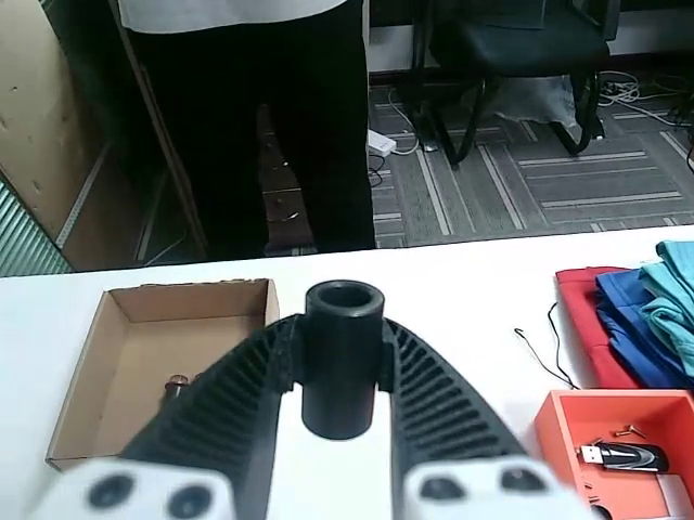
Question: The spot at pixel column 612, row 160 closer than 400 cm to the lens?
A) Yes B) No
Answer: A

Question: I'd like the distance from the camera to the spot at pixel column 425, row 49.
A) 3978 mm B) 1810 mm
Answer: B

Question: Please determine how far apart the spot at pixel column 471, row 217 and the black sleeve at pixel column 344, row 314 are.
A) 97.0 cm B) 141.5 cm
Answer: B

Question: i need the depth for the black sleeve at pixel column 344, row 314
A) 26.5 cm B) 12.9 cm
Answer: B

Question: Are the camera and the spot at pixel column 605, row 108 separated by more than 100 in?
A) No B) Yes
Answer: A

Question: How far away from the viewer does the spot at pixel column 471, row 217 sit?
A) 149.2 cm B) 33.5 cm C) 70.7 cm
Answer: A

